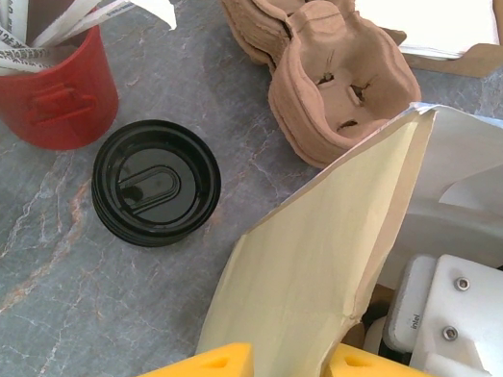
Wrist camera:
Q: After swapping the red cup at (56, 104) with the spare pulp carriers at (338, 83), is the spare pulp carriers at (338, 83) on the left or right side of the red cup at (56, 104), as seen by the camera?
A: Left
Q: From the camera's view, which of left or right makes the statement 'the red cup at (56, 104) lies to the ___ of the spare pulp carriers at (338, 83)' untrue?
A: Right
